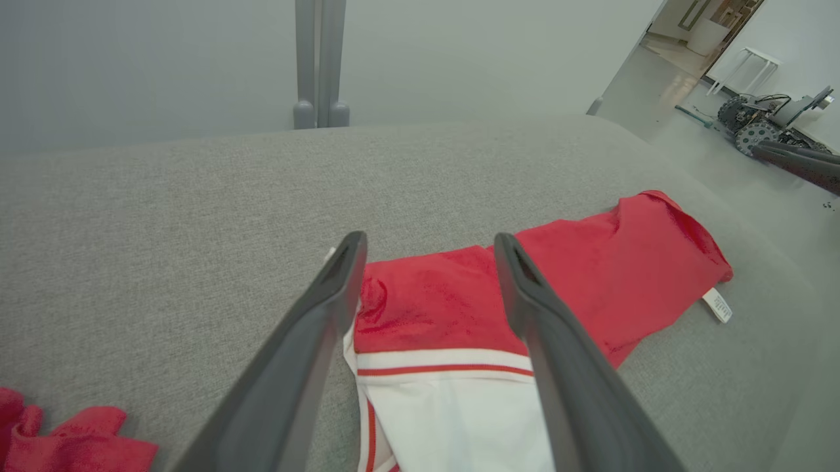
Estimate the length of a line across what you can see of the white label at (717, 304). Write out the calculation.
Physical span ≈ 3.5 cm
Endpoints: (708, 292), (729, 319)
Apparent span = sqrt((729 - 708)^2 + (319 - 292)^2) = 34 px
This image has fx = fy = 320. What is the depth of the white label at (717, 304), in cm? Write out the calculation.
Distance = focal length * physical span / apparent span = 320 * 3.5 / 34 = 32.9 cm
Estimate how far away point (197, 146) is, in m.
0.310
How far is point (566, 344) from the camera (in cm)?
6.6
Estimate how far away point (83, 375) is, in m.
0.160
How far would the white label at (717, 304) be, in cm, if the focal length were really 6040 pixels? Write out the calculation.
Distance = focal length * physical span / apparent span = 6040 * 3.5 / 34 = 621.8 cm
